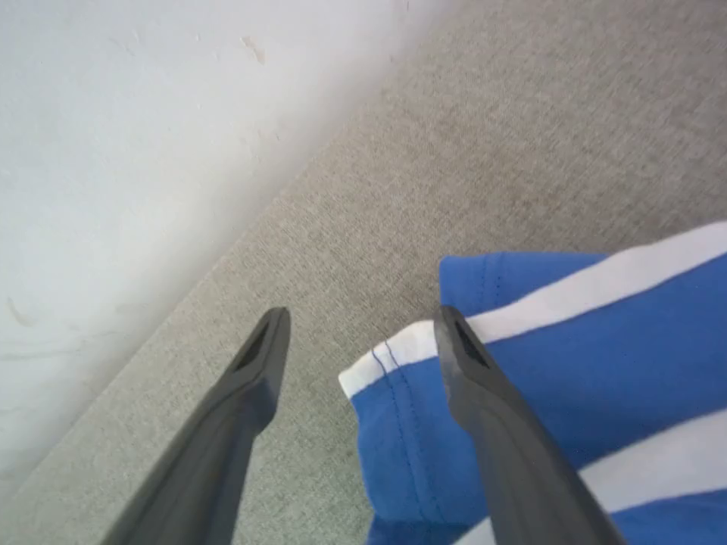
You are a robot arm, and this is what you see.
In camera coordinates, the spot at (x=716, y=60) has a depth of 0.121 metres.
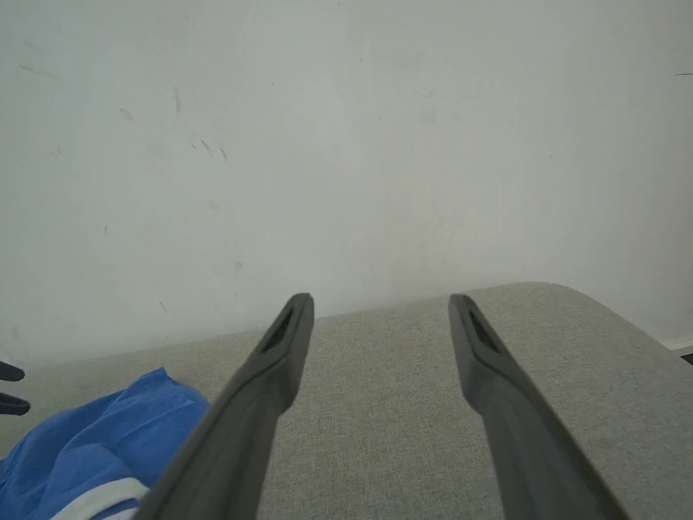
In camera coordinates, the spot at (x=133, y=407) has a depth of 0.288 metres.
